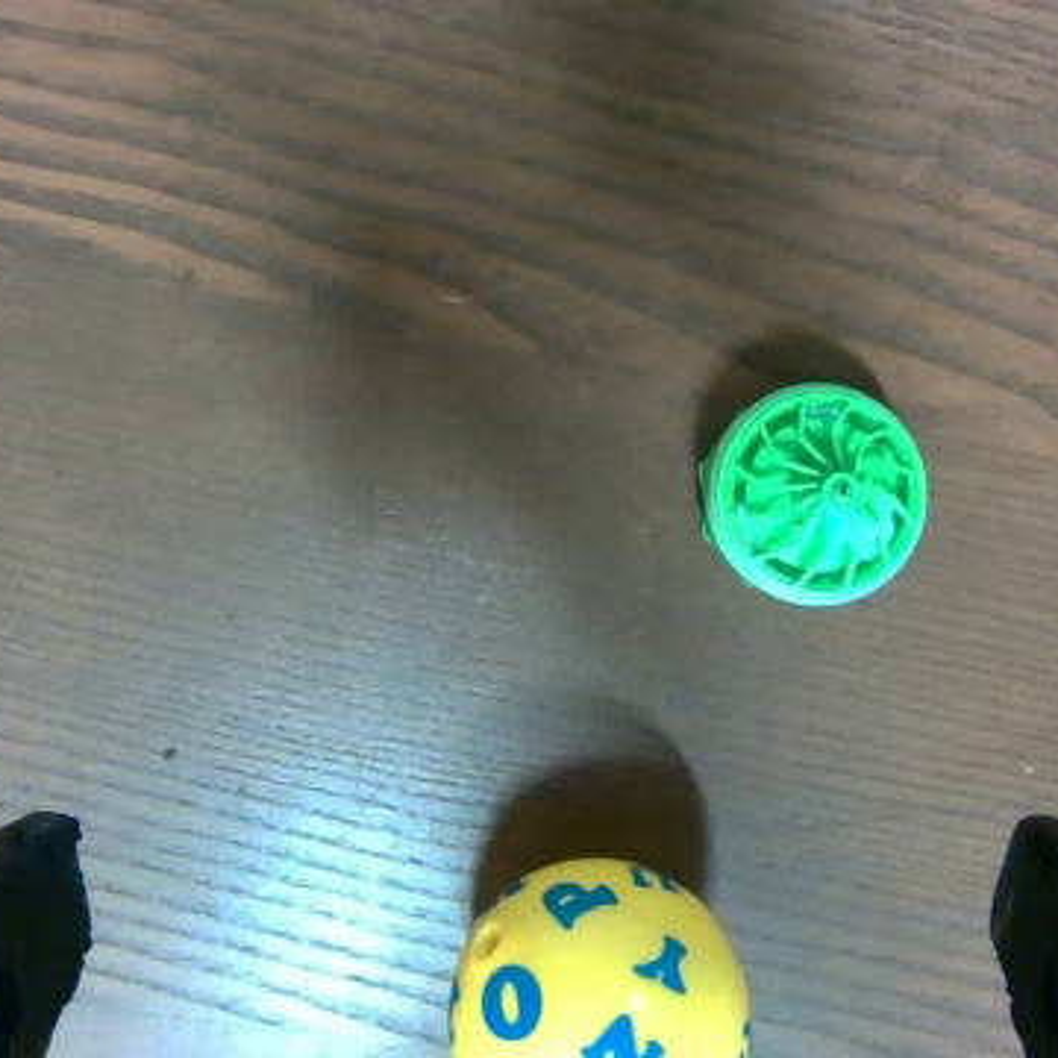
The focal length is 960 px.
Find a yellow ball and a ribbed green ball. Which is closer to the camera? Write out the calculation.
Yellow ball: at (601, 965), depth: about 18.9 cm
Ribbed green ball: at (815, 495), depth: about 22.0 cm
Depths: 18.9 < 22.0
Closer: yellow ball
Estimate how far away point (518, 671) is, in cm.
24.4
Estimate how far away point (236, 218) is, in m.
0.239
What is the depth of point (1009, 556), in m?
0.251
